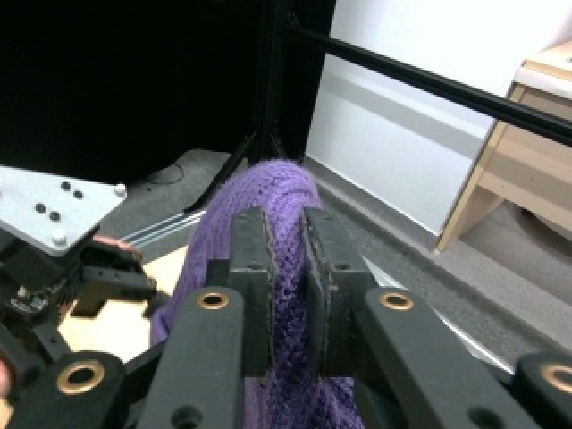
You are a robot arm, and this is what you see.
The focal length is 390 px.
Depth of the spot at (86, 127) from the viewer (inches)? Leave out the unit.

49.7

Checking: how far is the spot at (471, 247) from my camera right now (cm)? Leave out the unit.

158.3

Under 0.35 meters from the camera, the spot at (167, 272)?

Nope.

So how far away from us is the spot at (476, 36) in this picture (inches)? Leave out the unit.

46.0

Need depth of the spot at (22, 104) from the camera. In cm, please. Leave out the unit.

106.8

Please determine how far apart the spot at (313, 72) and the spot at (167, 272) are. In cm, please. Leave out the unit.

94.5

